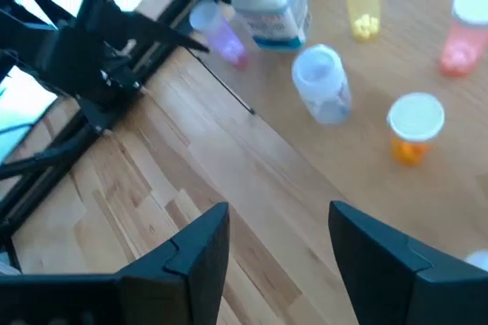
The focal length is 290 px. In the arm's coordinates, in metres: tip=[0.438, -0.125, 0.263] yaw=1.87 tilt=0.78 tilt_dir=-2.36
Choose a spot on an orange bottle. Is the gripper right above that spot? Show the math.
Orange bottle: pixel (413, 126)
Spot straight below the gripper: (360, 244)
Error right in the image ≈ 0.053 m
Error up in the image ≈ 0.051 m
Image right, in the arm's axes = (cos(yaw), sin(yaw)) = (cos(1.87), sin(1.87)) = (-0.295, 0.956)
Image up, in the arm's axes = (-sin(yaw), cos(yaw)) = (-0.956, -0.295)
Move = error right * image right + error up * image up = 0.053 * (-0.295, 0.956) + 0.051 * (-0.956, -0.295) = (-0.064, 0.036) m
New position = tip + move = (0.438, -0.125) + (-0.064, 0.036) = (0.374, -0.089) m
Length of the move = sqrt((-0.064)^2 + 0.036^2) = 0.073 m
Lined up (within 0.02 m)? 0.073 >= 0.02, so no
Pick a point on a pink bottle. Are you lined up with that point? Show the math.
Pink bottle: pixel (467, 36)
Spot straight below the gripper: (360, 244)
Error right in the image ≈ 0.091 m
Error up in the image ≈ 0.109 m
Image right, in the arm's axes = (cos(yaw), sin(yaw)) = (cos(1.87), sin(1.87)) = (-0.295, 0.956)
Image up, in the arm's axes = (-sin(yaw), cos(yaw)) = (-0.956, -0.295)
Move = error right * image right + error up * image up = 0.091 * (-0.295, 0.956) + 0.109 * (-0.956, -0.295) = (-0.131, 0.055) m
New position = tip + move = (0.438, -0.125) + (-0.131, 0.055) = (0.307, -0.070) m
Length of the move = sqrt((-0.131)^2 + 0.055^2) = 0.142 m
Lined up (within 0.02 m)? 0.142 >= 0.02, so no
